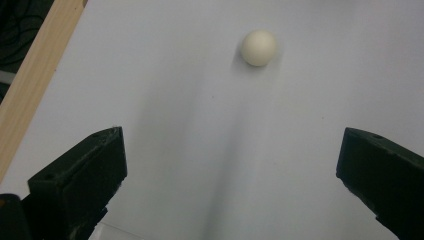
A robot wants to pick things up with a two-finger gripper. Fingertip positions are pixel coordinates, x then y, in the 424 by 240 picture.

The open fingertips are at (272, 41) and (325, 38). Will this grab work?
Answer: No

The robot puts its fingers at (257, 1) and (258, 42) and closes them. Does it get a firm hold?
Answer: No

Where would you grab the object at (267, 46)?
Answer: [[233, 57], [283, 55]]

